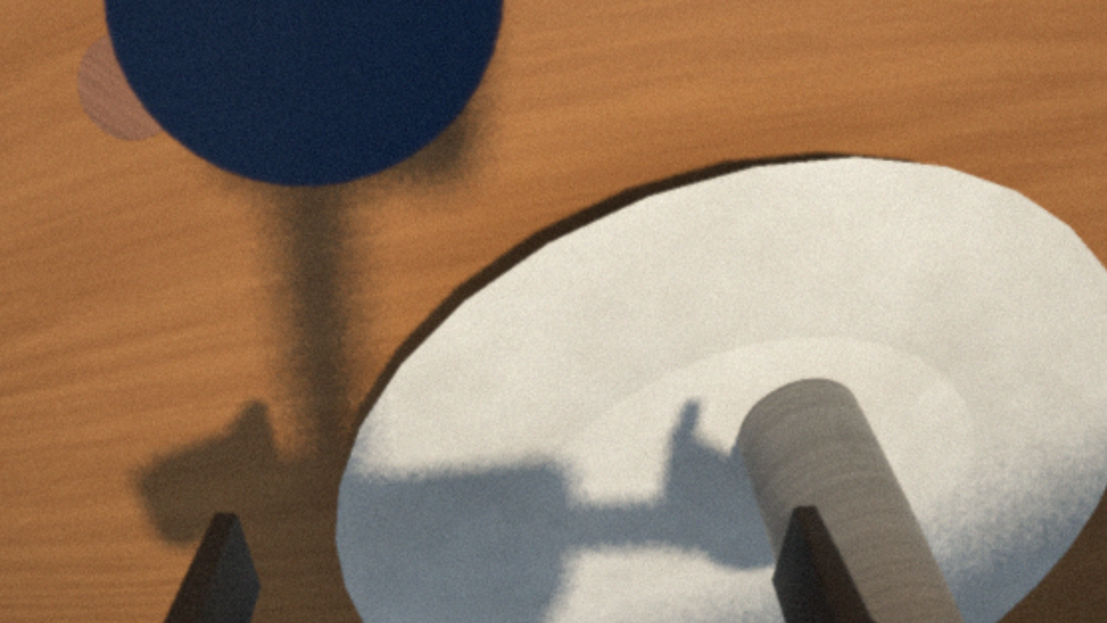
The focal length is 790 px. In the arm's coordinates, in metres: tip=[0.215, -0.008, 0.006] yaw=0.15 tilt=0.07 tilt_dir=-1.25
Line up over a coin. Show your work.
Coin: at (112, 96)
Going straight down, the gripper lands at: (510, 370)
Error right in the image ≈ -0.088 m
Error up in the image ≈ 0.069 m
Image right, in the arm's axes = (cos(yaw), sin(yaw)) = (cos(0.15), sin(0.15)) = (0.989, 0.149)
Image up, in the arm's axes = (-sin(yaw), cos(yaw)) = (-0.149, 0.989)
Move = error right * image right + error up * image up = -0.088 * (0.989, 0.149) + 0.069 * (-0.149, 0.989) = (-0.097, 0.055) m
New position = tip + move = (0.215, -0.008) + (-0.097, 0.055) = (0.118, 0.047) m
Length of the move = sqrt((-0.097)^2 + 0.055^2) = 0.112 m
Lined up before moving (within 0.02 m)? 0.112 >= 0.02, so no
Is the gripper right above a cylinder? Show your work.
Cylinder: at (860, 508)
Going straight down, the gripper lands at: (510, 370)
Error right in the image ≈ 0.077 m
Error up in the image ≈ -0.012 m
Image right, in the arm's axes = (cos(yaw), sin(yaw)) = (cos(0.15), sin(0.15)) = (0.989, 0.149)
Image up, in the arm's axes = (-sin(yaw), cos(yaw)) = (-0.149, 0.989)
Move = error right * image right + error up * image up = 0.077 * (0.989, 0.149) + (-0.012) * (-0.149, 0.989) = (0.078, 0.000) m
New position = tip + move = (0.215, -0.008) + (0.078, 0.000) = (0.293, -0.008) m
Length of the move = sqrt(0.078^2 + 0.000^2) = 0.078 m
Lined up (within 0.02 m)? 0.078 >= 0.02, so no
